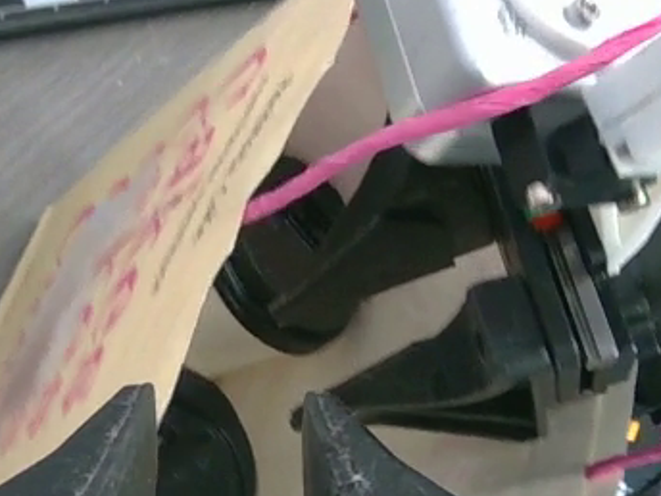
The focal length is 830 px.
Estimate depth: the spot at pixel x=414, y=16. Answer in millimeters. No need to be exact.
149 mm
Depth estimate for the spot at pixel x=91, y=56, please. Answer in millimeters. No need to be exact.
526 mm
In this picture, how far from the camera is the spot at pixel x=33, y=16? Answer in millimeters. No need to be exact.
492 mm
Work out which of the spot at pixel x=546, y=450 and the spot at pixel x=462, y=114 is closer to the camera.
the spot at pixel x=462, y=114
